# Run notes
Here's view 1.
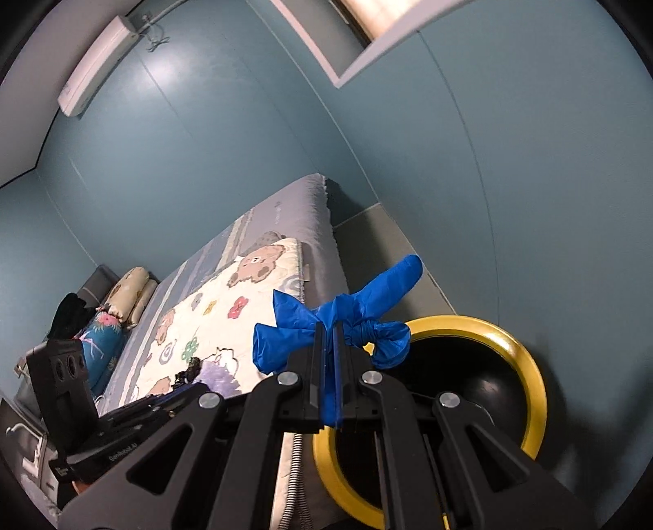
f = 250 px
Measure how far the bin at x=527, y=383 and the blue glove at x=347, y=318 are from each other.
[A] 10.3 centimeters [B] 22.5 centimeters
[B]
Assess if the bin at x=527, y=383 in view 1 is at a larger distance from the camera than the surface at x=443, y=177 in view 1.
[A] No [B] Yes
[A]
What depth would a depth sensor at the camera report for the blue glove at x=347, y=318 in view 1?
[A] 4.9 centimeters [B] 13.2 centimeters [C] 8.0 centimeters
[B]
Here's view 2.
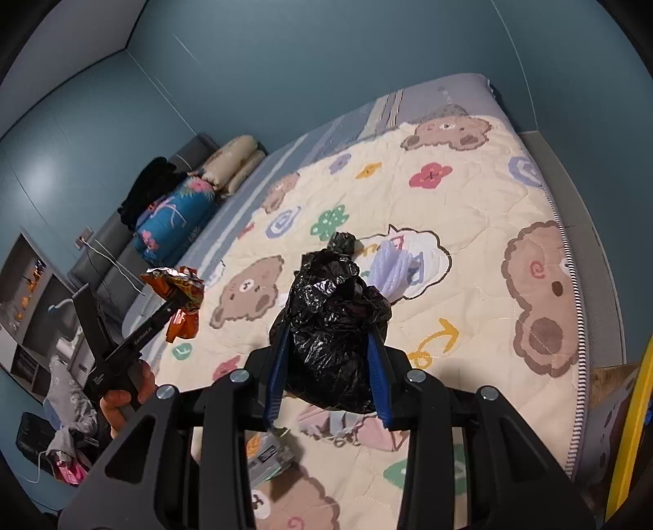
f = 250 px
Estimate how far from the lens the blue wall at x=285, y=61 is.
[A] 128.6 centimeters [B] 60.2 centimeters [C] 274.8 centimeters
[A]
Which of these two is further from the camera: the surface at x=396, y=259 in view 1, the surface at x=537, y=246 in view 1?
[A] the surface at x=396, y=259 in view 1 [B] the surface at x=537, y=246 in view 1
[A]
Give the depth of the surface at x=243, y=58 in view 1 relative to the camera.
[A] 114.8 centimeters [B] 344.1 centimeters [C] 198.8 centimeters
[A]
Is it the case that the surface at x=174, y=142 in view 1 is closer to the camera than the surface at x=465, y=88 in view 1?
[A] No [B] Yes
[A]
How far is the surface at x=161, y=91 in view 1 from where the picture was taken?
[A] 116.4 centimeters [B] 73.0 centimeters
[A]
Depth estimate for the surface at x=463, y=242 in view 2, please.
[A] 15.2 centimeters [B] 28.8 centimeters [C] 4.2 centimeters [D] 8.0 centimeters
[B]
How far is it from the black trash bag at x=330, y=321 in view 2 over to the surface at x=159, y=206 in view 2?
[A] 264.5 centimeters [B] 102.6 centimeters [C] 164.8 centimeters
[C]
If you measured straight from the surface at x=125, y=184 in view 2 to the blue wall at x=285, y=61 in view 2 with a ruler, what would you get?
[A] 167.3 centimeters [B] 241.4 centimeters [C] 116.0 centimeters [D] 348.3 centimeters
[A]
